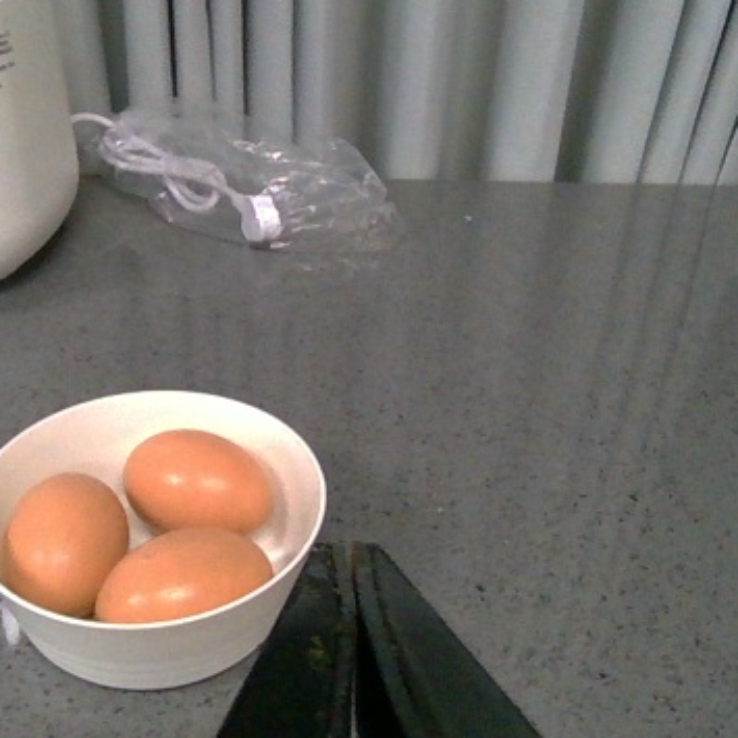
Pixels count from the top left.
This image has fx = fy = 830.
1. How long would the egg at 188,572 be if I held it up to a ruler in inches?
Around 2.1 inches.
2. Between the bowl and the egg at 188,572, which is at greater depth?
The bowl.
